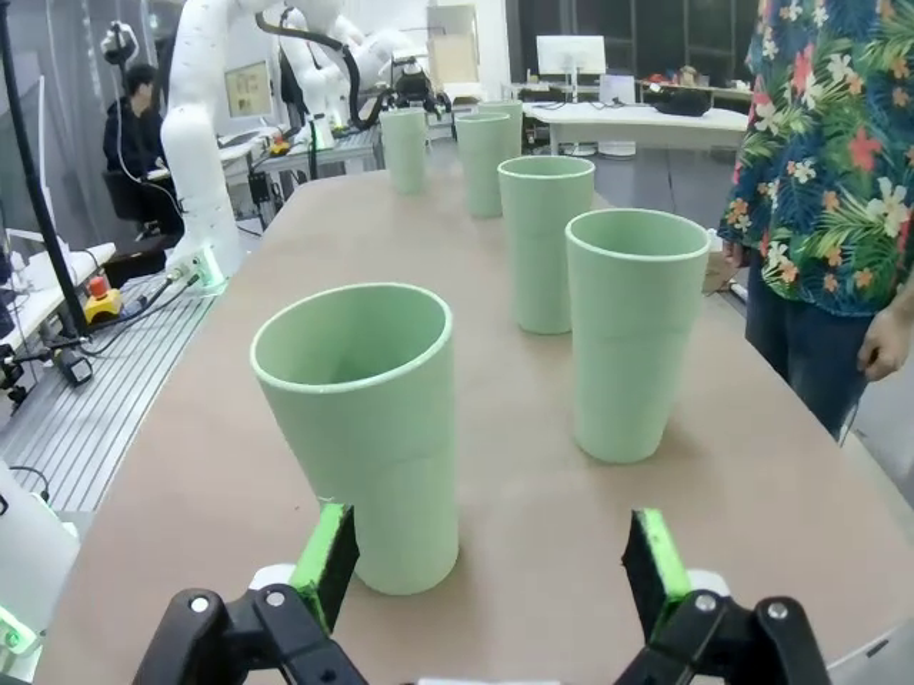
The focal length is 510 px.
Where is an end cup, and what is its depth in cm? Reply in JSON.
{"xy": [367, 430], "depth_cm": 19.5}
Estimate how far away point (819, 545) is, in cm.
26.5
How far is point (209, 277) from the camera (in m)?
1.00
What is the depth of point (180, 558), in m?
0.31
